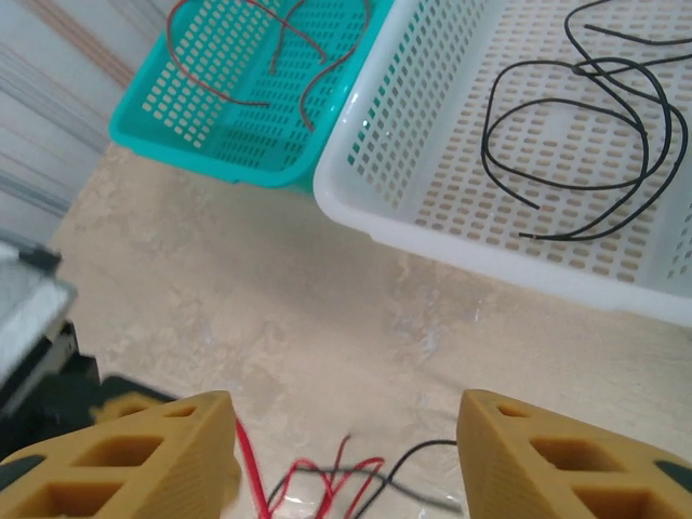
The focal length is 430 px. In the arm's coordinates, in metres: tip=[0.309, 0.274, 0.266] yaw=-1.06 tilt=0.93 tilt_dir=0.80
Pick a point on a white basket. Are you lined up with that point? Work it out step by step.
White basket: at (400, 177)
Going straight down, the gripper lands at: (473, 432)
Gap right in the picture ≈ -0.035 m
Gap up in the picture ≈ 0.204 m
Picture right, in the arm's axes = (cos(yaw), sin(yaw)) = (cos(-1.06), sin(-1.06)) = (0.489, -0.872)
Picture up, in the arm's axes = (-sin(yaw), cos(yaw)) = (0.872, 0.489)
Move = gap right × picture right + gap up × picture up = -0.035 × (0.489, -0.872) + 0.204 × (0.872, 0.489) = (0.161, 0.130) m
New position = tip + move = (0.309, 0.274) + (0.161, 0.130) = (0.470, 0.404) m
Distance to move = √(0.161² + 0.130²) = 0.207 m
Lined up (within 0.02 m)? 0.207 ≥ 0.02, so no
